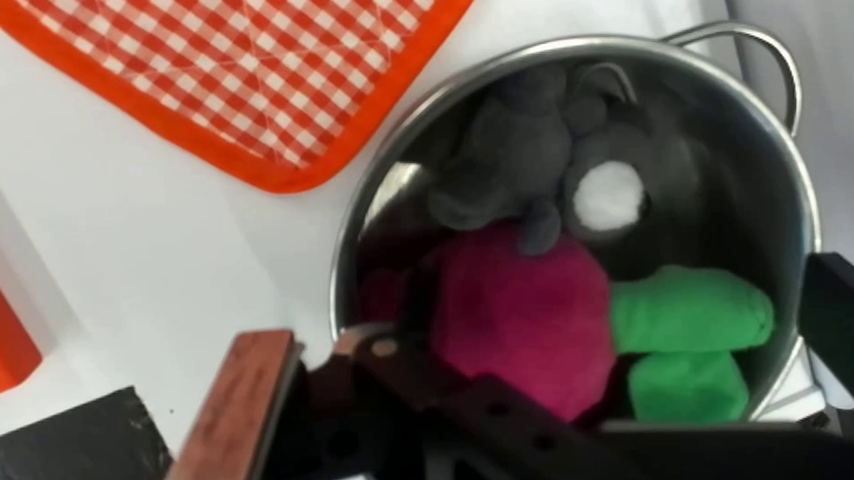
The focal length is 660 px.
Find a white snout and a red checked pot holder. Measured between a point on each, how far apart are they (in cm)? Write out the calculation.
White snout: pixel (607, 196), depth ≈ 17.9 cm
Red checked pot holder: pixel (249, 22), depth ≈ 18.2 cm
Offset in the image plane ≈ 11.0 cm
Depth offset = 18.2 - 17.9 = 0.3 cm
Distance = sqrt(offset in the image plane^2 + depth offset^2) = sqrt(11.0^2 + 0.3^2) = 11.0 cm
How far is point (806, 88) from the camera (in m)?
0.187
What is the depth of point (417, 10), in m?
0.190
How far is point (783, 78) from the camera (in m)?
0.191
